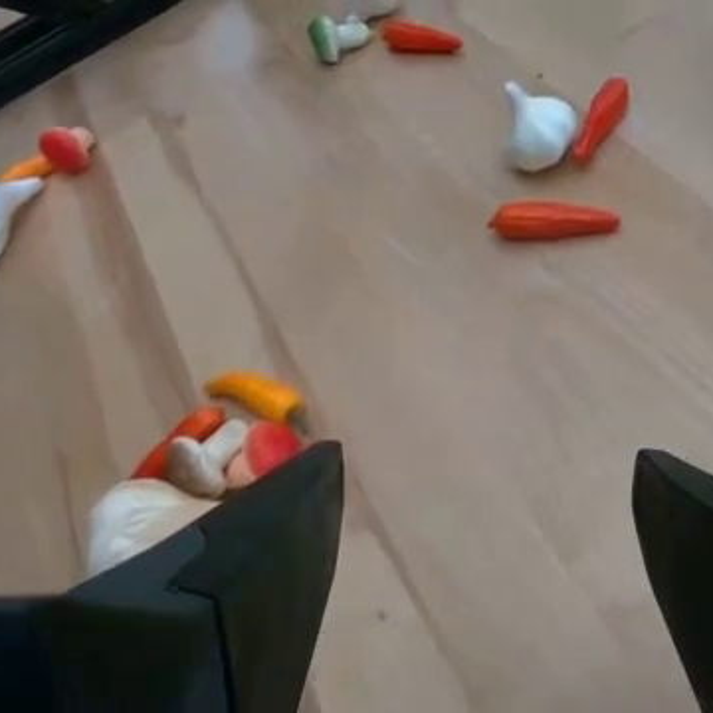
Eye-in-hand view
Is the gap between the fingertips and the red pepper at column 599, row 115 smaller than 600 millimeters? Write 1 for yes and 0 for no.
1
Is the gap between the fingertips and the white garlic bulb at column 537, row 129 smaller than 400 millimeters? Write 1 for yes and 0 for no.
1
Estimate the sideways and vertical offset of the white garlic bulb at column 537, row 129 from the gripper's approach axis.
37 millimeters to the right, 51 millimeters up
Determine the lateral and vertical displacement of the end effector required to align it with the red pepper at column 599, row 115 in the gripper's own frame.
68 millimeters to the right, 57 millimeters up
